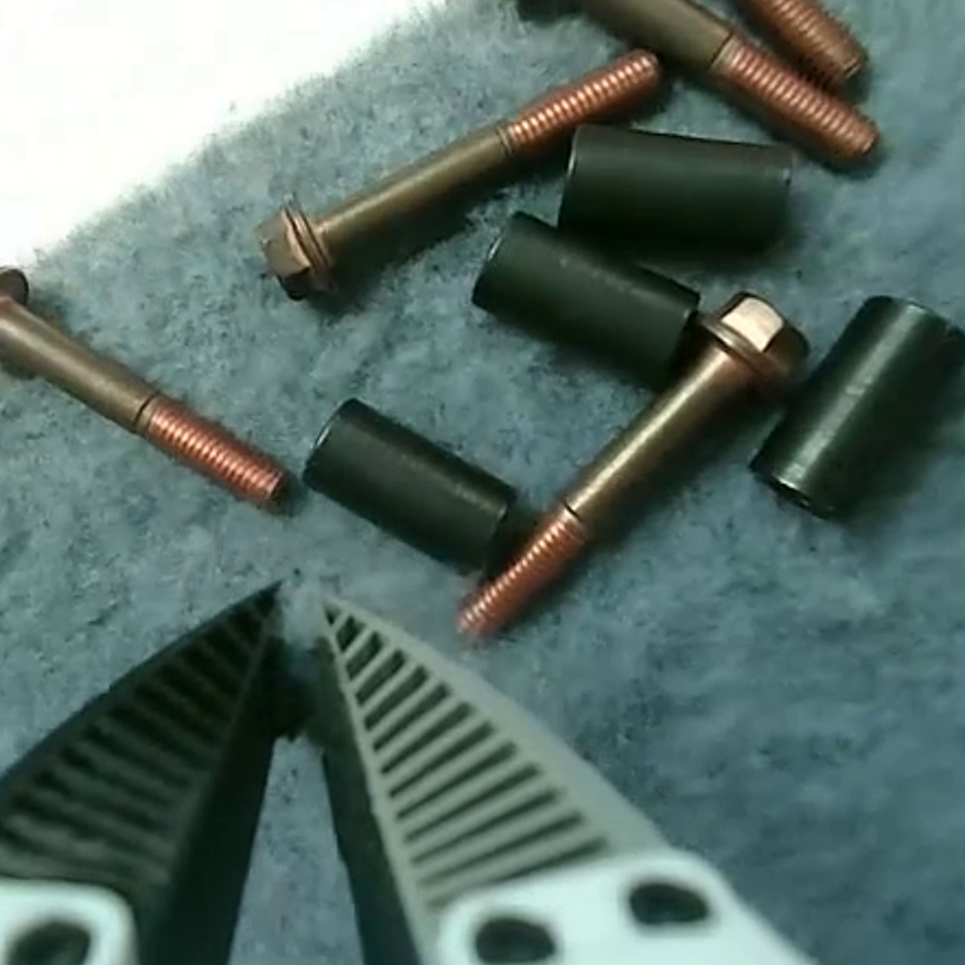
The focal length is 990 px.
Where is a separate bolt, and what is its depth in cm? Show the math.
Pixel: (303, 246)
Edges: (269, 266), (649, 97)
Span in pixels = sqrt((649 - 269)^2 + (266 - 97)^2) = 416 px
Physical span: about 7.1 cm
Distance = focal length * physical span / span in pixels = 990 * 7.1 / 416 = 16.9 cm
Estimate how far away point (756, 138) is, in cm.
17.0
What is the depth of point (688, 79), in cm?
17.2
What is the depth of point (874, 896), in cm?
16.3
